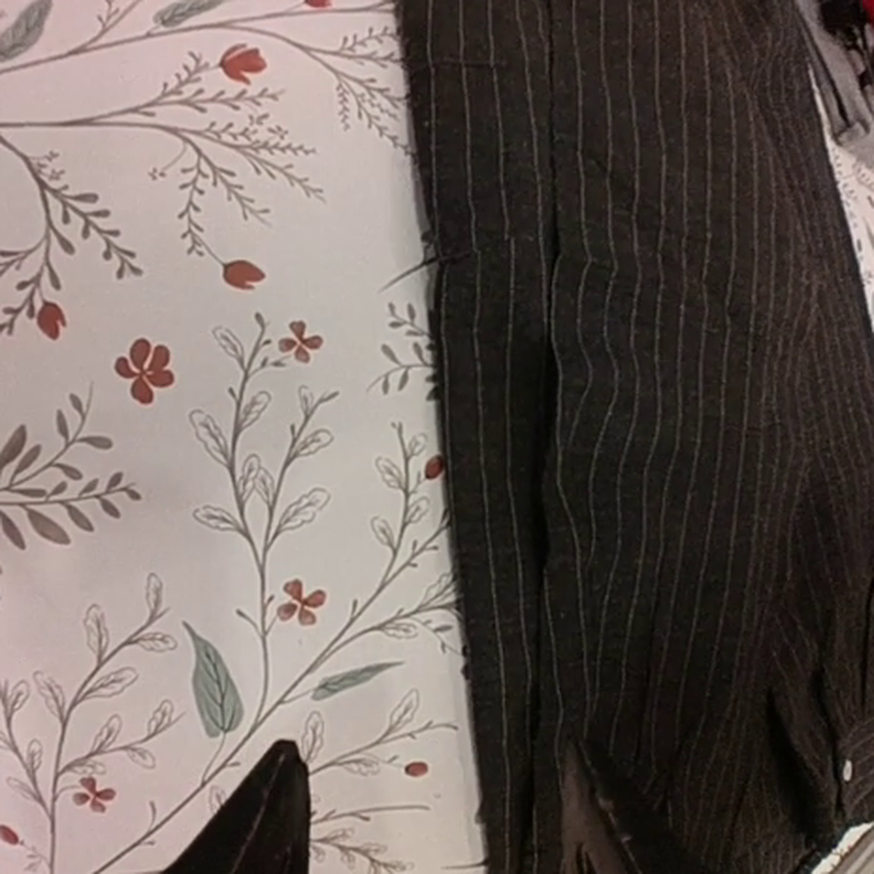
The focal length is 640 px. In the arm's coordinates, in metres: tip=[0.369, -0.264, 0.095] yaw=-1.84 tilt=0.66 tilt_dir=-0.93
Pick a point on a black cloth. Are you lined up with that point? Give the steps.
Black cloth: pixel (669, 437)
Spot straight below the gripper: (300, 639)
Offset right in the picture ≈ 0.131 m
Offset up in the picture ≈ 0.061 m
Picture right, in the arm's axes = (cos(yaw), sin(yaw)) = (cos(-1.84), sin(-1.84)) = (-0.266, -0.964)
Picture up, in the arm's axes = (-sin(yaw), cos(yaw)) = (0.964, -0.266)
Move = offset right × picture right + offset up × picture up = 0.131 × (-0.266, -0.964) + 0.061 × (0.964, -0.266) = (0.024, -0.143) m
Goal = tip + move = (0.369, -0.264) + (0.024, -0.143) = (0.393, -0.407) m
Distance to move = √(0.024² + (-0.143)²) = 0.145 m
Lined up (within 0.02 m)? 0.145 ≥ 0.02, so no
